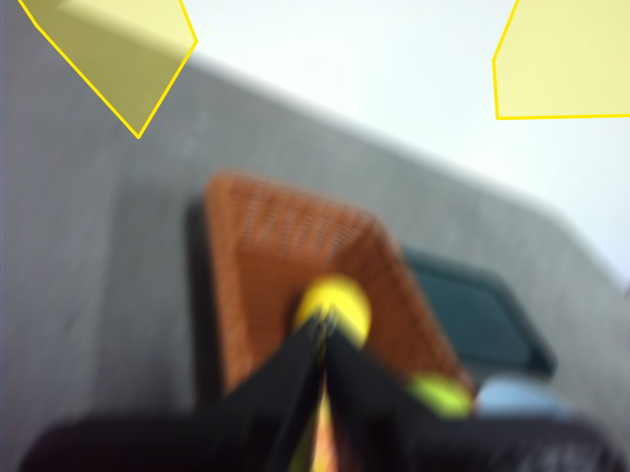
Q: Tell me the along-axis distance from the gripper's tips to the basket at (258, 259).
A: The forward distance from the fingertips along the gripper's pointing direction to the basket at (258, 259) is 26 centimetres.
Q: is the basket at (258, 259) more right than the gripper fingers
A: no
